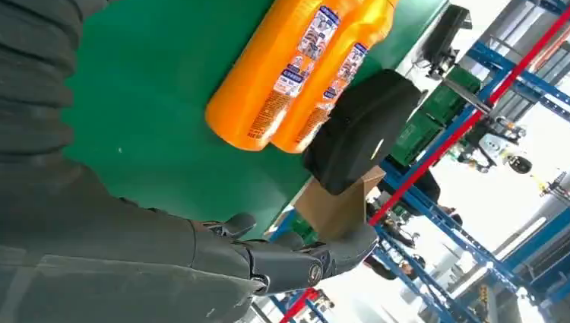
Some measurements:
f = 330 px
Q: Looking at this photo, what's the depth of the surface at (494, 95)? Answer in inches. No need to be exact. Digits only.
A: 88
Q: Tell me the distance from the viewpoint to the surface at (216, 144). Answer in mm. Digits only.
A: 467
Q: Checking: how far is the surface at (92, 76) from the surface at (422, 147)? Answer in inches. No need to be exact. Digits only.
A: 107
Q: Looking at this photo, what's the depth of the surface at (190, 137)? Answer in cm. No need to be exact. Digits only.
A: 42
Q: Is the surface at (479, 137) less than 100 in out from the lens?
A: Nope.
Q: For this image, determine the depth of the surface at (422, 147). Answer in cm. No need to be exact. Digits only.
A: 267
